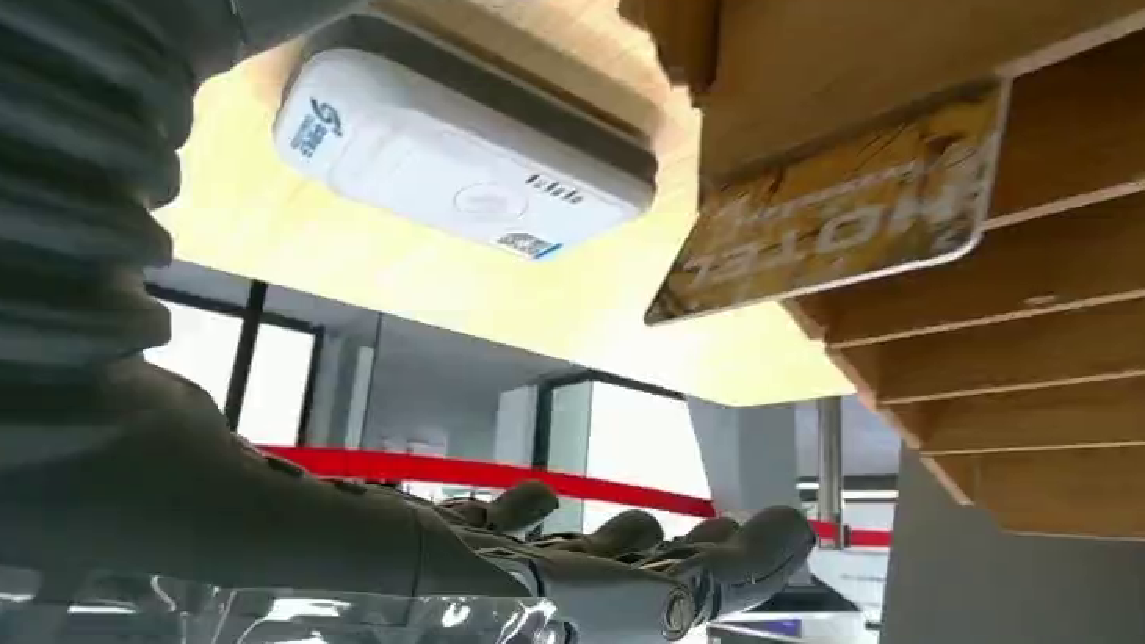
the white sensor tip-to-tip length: 0.12 meters
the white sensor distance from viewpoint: 0.23 meters
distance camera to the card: 0.10 meters
